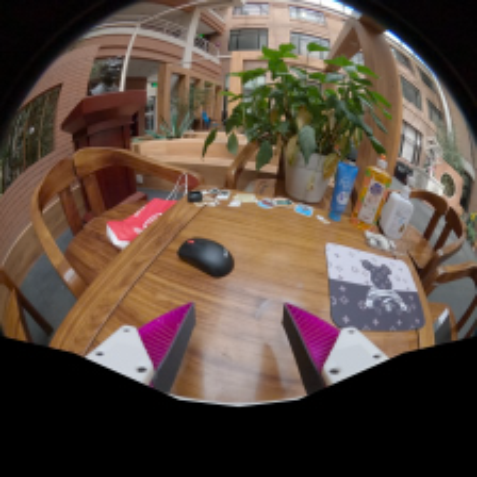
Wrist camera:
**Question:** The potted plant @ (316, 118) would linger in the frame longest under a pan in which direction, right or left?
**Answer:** right

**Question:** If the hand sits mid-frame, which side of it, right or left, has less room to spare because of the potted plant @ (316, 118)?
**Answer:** right

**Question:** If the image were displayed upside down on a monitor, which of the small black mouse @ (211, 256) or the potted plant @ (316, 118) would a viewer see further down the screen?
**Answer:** the potted plant

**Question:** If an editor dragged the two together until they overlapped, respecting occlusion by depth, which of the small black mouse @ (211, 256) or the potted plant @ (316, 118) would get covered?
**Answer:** the potted plant

